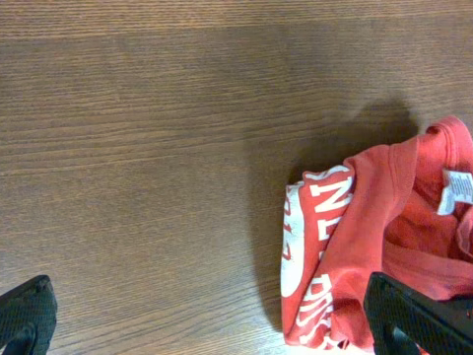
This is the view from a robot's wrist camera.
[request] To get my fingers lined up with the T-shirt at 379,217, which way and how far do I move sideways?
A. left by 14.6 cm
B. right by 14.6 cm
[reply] B. right by 14.6 cm
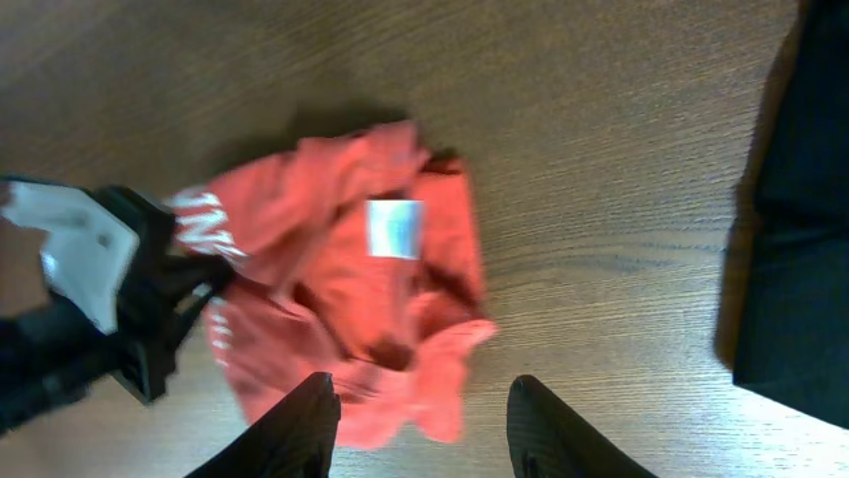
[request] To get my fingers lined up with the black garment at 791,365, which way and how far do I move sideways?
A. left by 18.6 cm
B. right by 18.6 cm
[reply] B. right by 18.6 cm
